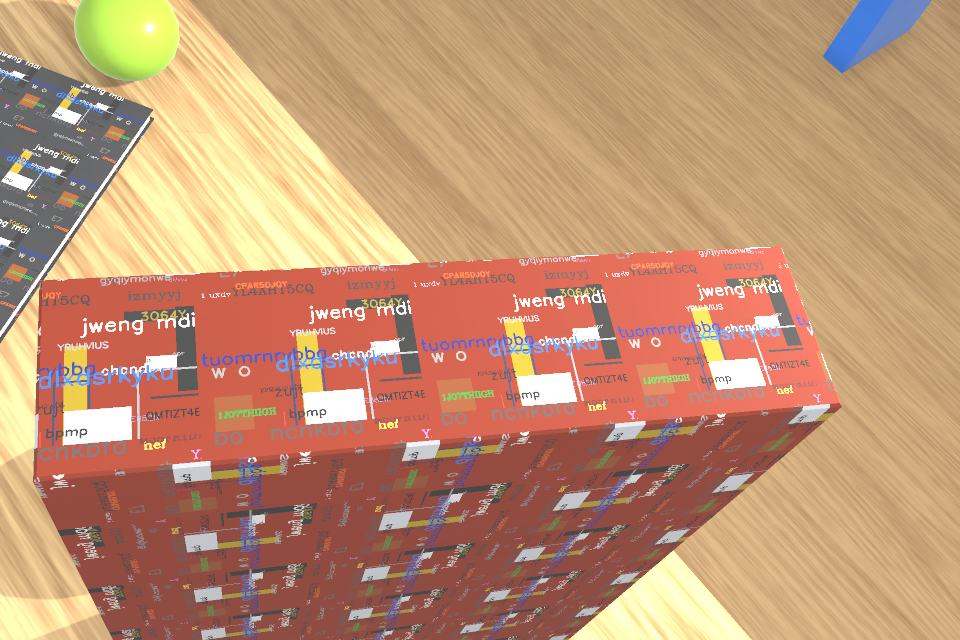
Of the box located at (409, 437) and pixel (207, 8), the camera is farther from pixel (207, 8).
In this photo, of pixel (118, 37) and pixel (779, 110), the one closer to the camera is pixel (118, 37).
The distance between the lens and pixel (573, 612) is 43.8 centimeters.
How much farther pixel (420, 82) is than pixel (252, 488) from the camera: 169.7 centimeters.
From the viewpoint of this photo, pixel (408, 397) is 24.1 centimeters away.
